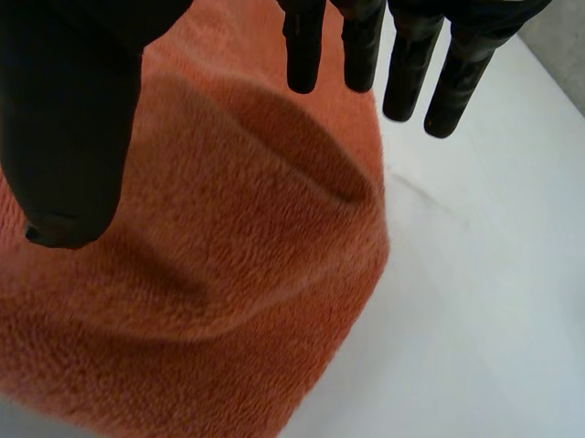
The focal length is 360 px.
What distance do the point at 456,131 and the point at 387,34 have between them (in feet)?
0.408

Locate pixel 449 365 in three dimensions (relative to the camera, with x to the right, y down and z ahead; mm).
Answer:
(97, 91, 217)

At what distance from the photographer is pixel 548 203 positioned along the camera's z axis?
36.6 centimetres

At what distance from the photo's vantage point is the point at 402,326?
0.706ft

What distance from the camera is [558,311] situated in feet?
0.946

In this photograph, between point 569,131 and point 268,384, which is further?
point 569,131

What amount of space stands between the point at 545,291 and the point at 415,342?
157 mm

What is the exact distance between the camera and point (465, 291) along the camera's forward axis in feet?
0.821

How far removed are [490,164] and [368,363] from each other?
25.0 cm

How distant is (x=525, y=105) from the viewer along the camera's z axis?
468mm

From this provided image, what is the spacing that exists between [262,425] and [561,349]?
255 mm

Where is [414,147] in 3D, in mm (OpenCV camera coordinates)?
(104, -57, 300)

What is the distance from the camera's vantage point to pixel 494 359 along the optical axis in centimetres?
23.4

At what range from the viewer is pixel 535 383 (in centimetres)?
24.0

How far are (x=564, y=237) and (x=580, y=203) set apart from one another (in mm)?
91

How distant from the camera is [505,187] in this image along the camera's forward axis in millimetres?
339

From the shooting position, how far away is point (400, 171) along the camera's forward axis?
0.277 m

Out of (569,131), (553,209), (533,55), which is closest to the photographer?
(553,209)

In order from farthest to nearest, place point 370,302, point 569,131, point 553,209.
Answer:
point 569,131 > point 553,209 > point 370,302

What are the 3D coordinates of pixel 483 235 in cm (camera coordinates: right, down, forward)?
(15.7, 1.6, 28.9)

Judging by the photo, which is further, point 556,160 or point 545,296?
point 556,160

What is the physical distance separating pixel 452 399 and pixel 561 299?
0.165 meters
